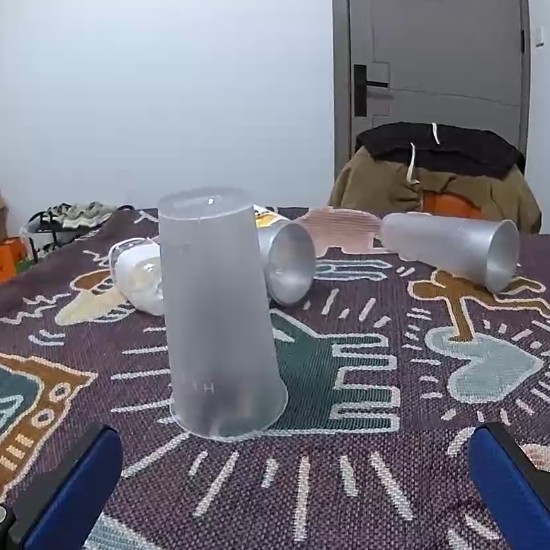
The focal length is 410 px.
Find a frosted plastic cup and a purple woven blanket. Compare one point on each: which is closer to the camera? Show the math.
Frosted plastic cup: pixel (229, 393), depth ~ 25.7 cm
Purple woven blanket: pixel (337, 544), depth ~ 19.3 cm
Depths: 19.3 < 25.7
Closer: purple woven blanket
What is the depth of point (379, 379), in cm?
31.9
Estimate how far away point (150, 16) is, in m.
1.539
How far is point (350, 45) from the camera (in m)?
1.516
